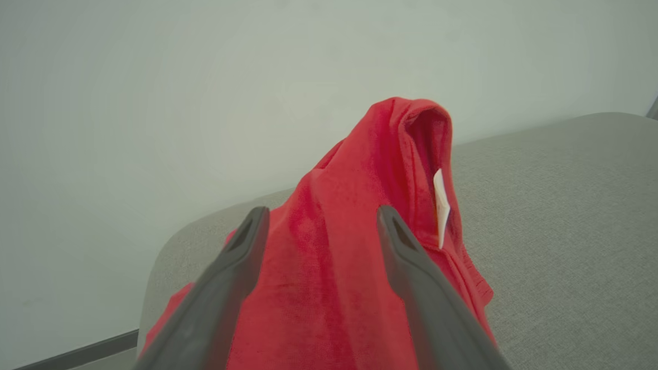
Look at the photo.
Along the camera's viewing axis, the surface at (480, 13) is 43.2 cm out.
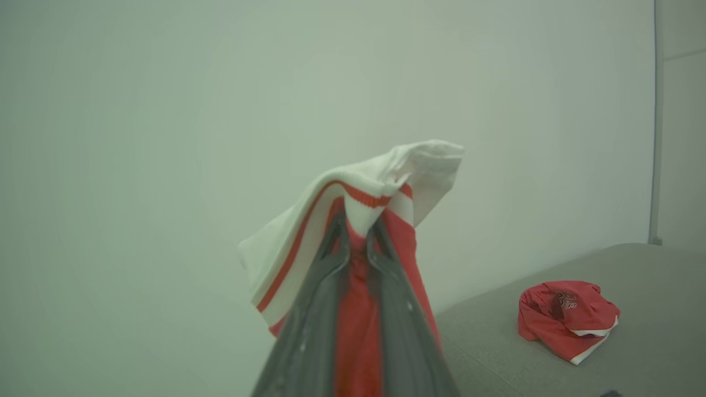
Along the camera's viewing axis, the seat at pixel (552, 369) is 47.4 cm out.
